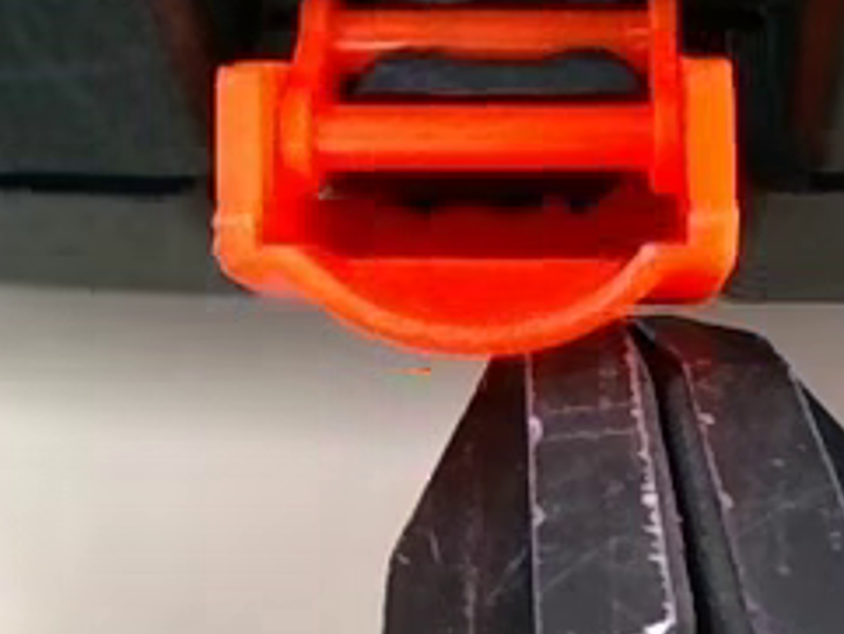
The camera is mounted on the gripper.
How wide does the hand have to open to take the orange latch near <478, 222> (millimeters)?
19
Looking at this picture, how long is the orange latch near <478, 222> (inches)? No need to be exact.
1
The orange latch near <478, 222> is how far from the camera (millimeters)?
79
